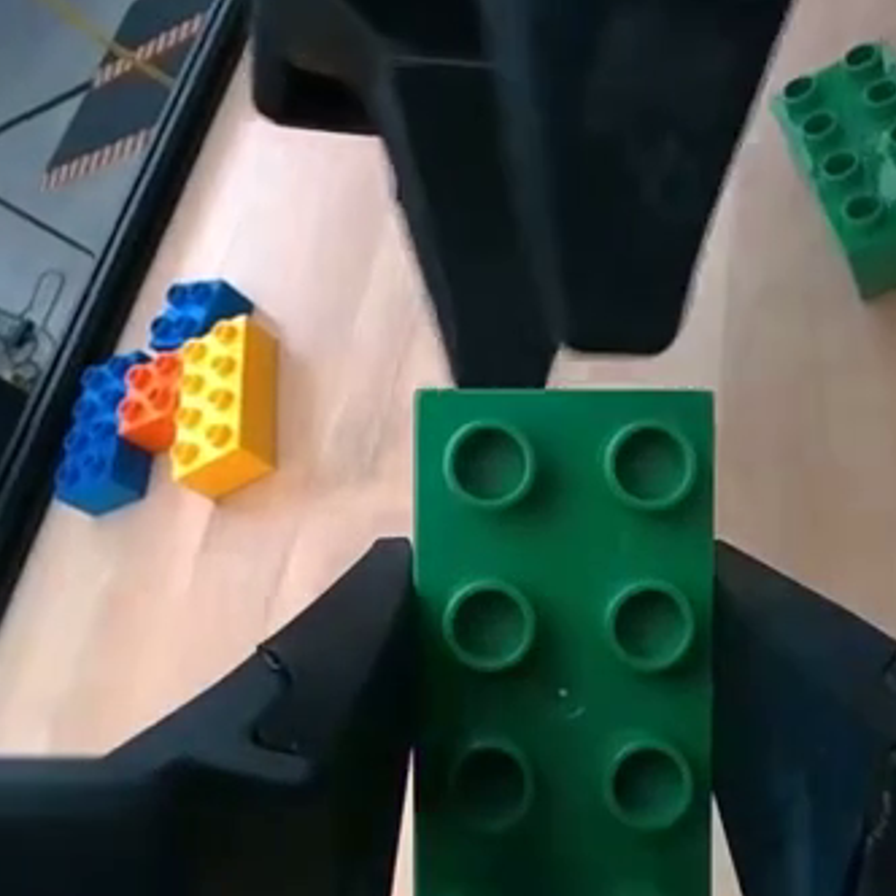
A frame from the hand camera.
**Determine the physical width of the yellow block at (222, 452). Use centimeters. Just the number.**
3.4

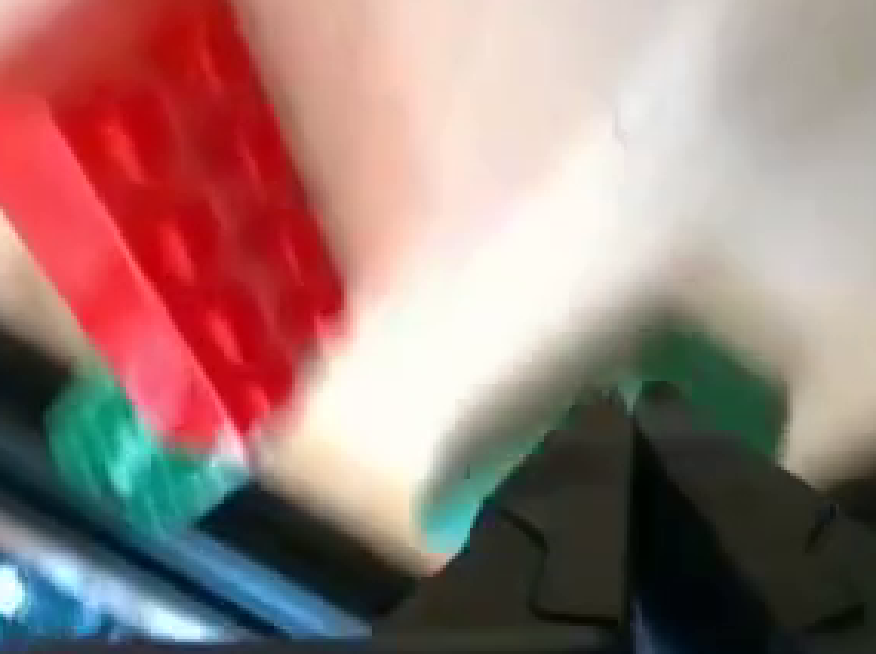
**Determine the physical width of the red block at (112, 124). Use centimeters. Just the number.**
3.3

